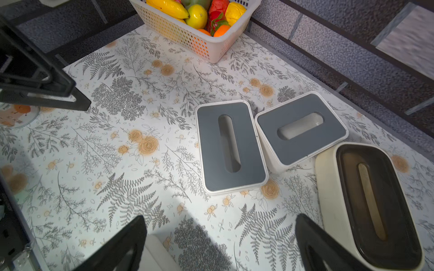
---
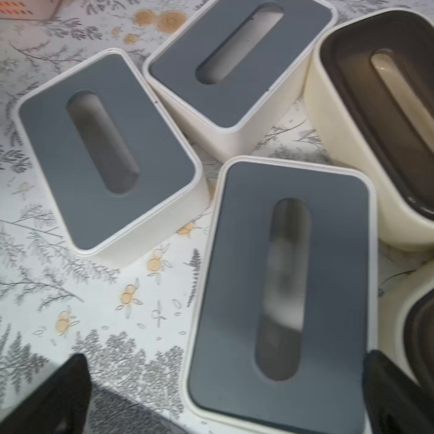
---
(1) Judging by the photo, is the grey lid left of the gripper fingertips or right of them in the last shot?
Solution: left
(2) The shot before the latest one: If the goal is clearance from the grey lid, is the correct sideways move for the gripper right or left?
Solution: left
